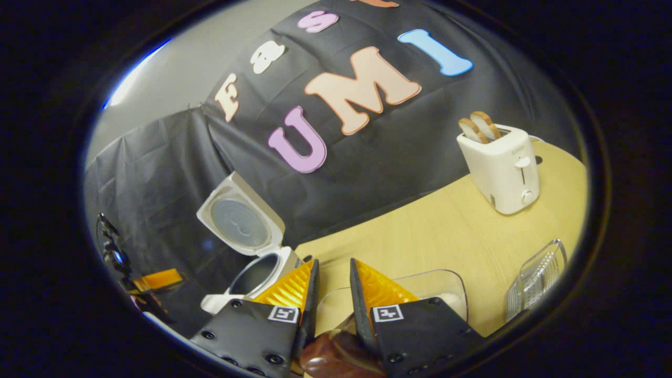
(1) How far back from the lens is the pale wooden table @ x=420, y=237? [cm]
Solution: 37.4 cm
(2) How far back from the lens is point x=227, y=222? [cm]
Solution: 40.6 cm
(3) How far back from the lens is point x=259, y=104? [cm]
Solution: 67.8 cm
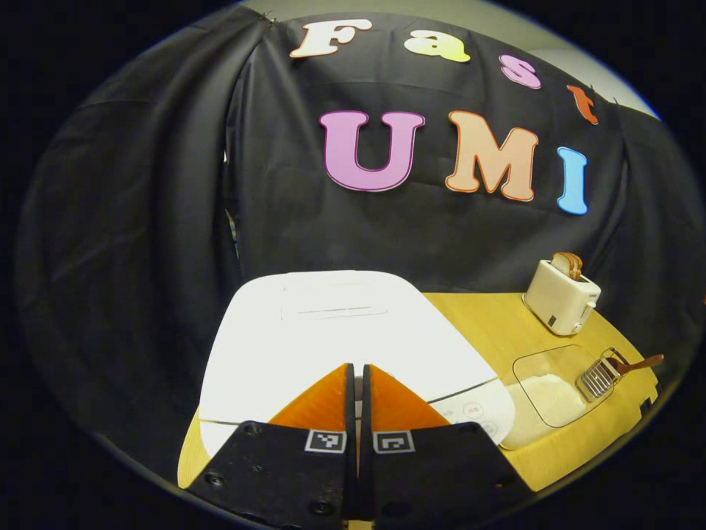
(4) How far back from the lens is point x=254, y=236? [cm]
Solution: 64.6 cm
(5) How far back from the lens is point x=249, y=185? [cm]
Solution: 58.7 cm
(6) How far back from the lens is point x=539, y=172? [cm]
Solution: 52.0 cm
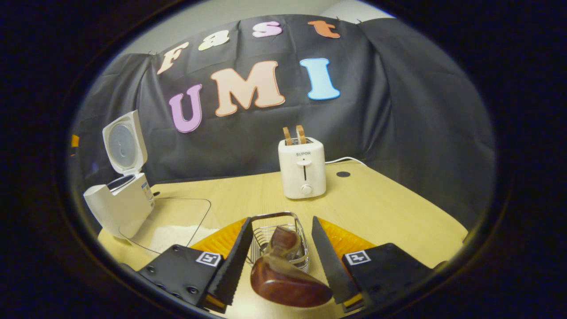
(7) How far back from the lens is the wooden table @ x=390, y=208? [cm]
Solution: 26.2 cm
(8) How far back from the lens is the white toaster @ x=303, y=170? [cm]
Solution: 34.3 cm
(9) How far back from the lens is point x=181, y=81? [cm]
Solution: 57.0 cm
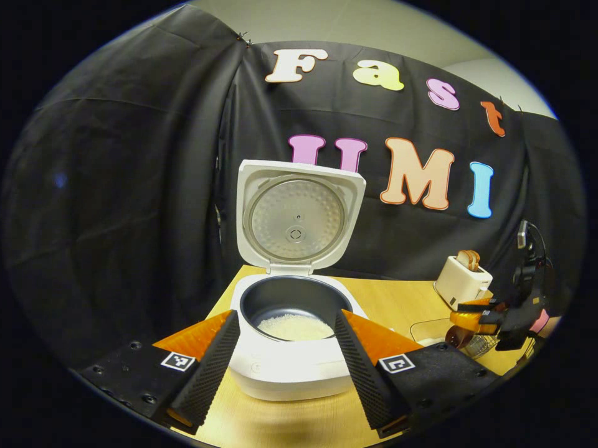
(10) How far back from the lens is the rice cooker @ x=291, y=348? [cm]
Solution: 18.1 cm
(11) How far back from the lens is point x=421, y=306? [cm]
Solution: 50.8 cm
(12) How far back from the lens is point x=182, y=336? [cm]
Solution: 8.4 cm
